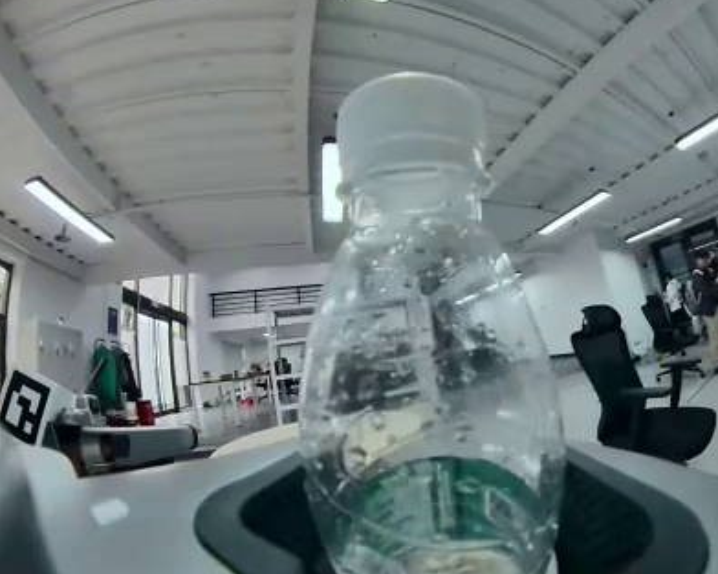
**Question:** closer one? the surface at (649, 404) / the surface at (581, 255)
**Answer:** the surface at (649, 404)

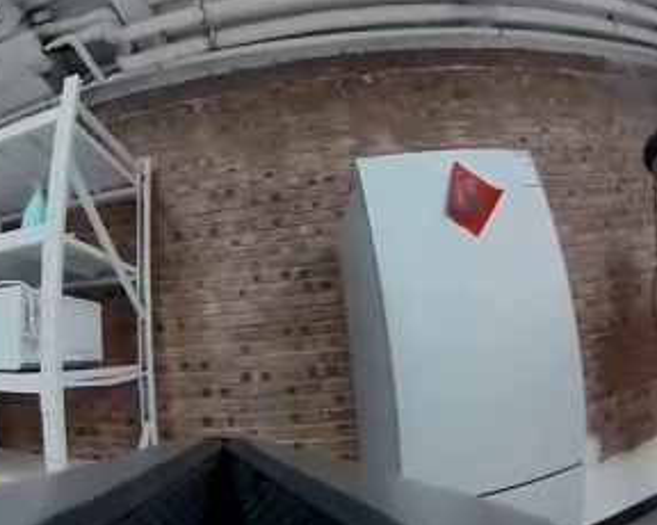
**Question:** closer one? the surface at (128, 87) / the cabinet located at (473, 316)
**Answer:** the cabinet located at (473, 316)

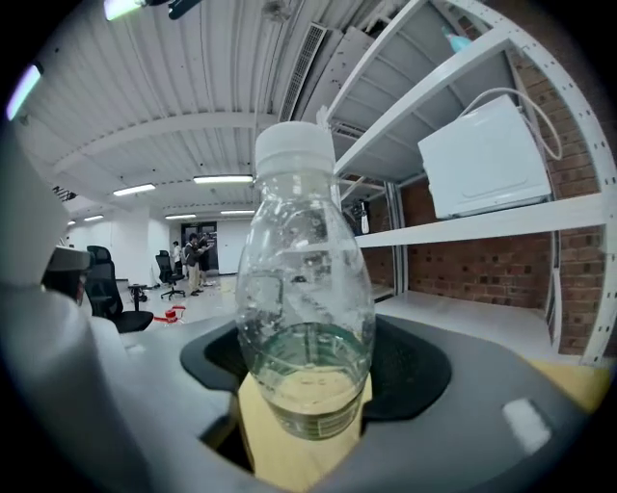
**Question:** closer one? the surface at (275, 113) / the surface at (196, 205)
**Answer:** the surface at (275, 113)

